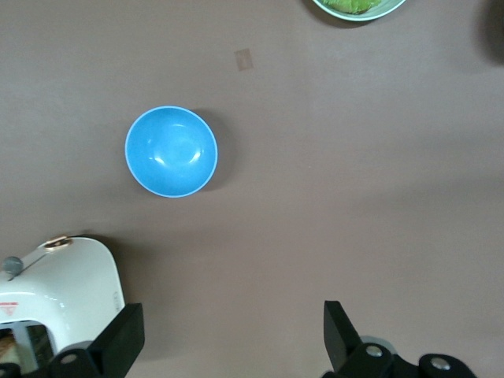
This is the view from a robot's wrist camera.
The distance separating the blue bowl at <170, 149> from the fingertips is 14.7 inches.
